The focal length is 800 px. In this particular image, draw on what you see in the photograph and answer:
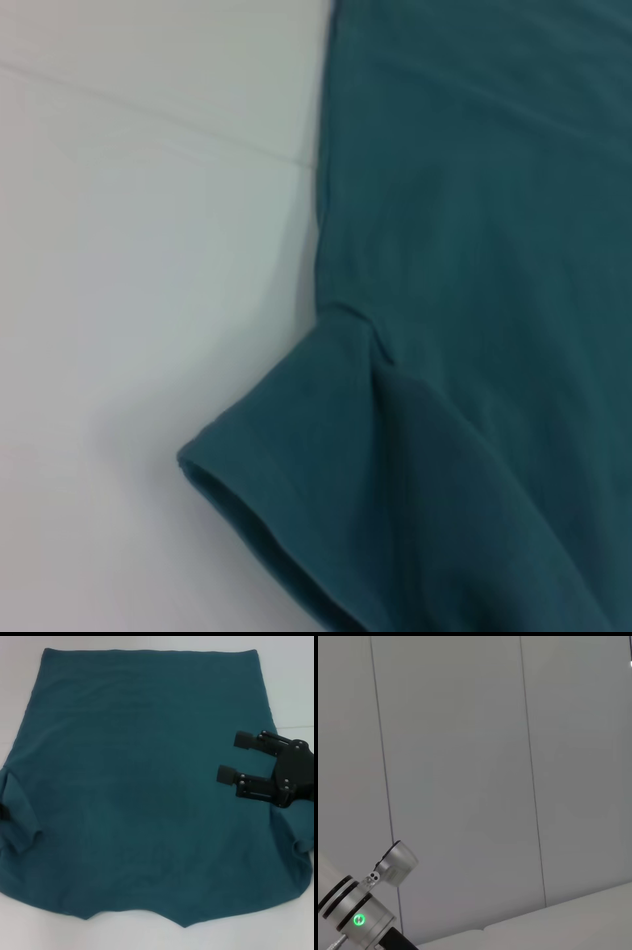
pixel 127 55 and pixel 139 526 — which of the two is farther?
pixel 127 55

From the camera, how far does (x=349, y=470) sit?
9.28 inches

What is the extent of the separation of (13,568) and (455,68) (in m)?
0.32

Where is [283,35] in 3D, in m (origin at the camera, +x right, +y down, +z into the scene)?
(-0.015, -0.127, 0.365)

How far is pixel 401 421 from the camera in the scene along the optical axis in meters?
0.25

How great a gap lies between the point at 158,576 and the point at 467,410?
0.12 meters

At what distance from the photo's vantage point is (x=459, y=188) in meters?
0.35

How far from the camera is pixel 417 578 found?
223 mm

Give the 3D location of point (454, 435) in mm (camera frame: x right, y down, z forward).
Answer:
(42, 36, 241)

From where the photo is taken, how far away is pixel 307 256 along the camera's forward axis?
28.9cm

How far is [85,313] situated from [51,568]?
76 millimetres

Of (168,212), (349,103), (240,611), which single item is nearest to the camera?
(240,611)

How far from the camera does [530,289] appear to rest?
0.33 m

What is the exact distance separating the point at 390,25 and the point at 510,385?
207 mm

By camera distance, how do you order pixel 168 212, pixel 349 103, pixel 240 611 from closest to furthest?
pixel 240 611
pixel 168 212
pixel 349 103

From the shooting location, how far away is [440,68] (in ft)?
1.31

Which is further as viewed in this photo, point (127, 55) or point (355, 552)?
point (127, 55)

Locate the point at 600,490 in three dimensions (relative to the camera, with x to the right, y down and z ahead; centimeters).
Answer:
(9.7, 6.0, 27.5)

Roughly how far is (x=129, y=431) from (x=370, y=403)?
2.99 inches

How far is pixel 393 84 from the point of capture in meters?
0.37

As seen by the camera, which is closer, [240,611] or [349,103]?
[240,611]

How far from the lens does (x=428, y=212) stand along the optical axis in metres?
0.33

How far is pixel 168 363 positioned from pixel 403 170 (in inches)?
5.90
